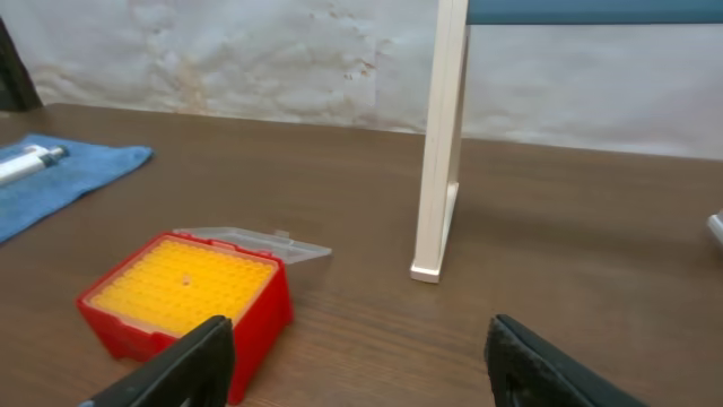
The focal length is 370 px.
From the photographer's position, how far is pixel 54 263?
1.245 ft

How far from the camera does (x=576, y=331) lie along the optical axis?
285mm

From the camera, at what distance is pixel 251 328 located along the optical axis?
0.249m

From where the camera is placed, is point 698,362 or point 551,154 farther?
point 551,154

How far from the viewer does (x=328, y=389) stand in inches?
10.04

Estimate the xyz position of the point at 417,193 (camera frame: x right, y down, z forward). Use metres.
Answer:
(0.073, -0.015, 0.465)

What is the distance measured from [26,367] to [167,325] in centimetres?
14.4

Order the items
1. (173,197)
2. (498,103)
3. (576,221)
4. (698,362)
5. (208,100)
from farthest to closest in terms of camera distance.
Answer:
(208,100), (498,103), (173,197), (576,221), (698,362)

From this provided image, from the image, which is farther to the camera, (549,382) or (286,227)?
(286,227)

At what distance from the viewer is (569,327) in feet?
0.948

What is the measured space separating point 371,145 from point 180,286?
39.0 centimetres

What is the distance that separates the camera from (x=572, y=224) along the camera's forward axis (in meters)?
0.398

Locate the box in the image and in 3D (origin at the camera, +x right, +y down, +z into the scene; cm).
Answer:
[185, 300], at (-12.0, 6.5, 25.4)

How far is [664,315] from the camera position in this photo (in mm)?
294

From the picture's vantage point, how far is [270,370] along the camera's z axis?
0.883 feet

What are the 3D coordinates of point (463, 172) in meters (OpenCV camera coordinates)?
(0.142, -0.046, 0.504)

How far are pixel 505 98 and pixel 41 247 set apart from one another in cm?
62.4

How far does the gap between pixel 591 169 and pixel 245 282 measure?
1.544ft
